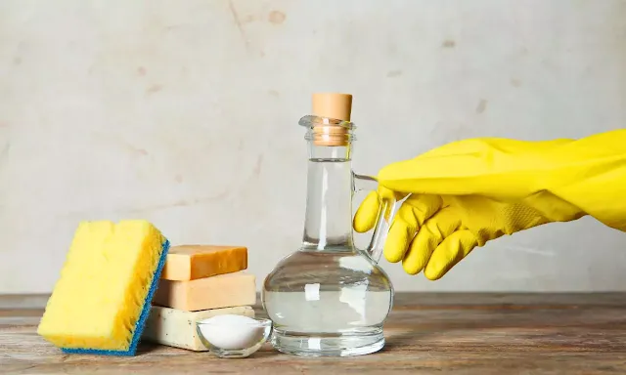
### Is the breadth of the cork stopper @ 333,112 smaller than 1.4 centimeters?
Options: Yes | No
No

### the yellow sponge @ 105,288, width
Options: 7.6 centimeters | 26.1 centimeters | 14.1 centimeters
7.6 centimeters

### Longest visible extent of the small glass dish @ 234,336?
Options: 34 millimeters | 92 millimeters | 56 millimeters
56 millimeters

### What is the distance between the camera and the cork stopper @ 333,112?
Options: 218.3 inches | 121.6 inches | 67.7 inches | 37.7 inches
37.7 inches

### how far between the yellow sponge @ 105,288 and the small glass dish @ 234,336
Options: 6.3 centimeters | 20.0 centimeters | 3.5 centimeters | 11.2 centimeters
11.2 centimeters

